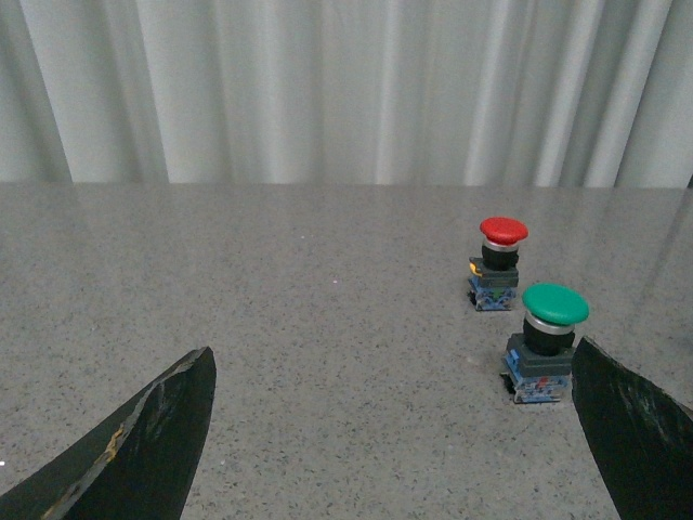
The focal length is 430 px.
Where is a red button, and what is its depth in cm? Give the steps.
Pixel: (501, 230)
Endpoints: (482, 231), (527, 231)
Span in the image = 527 − 482 = 45 px
Physical span ≈ 3.6 cm
Depth = focal length × physical span ÷ span in the image = 430 × 3.6 ÷ 45 = 34.4 cm
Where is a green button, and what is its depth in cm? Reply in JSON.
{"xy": [557, 303], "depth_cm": 25.9}
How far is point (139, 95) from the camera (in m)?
0.627
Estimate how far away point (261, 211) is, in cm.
57.2
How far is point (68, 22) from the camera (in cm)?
56.7
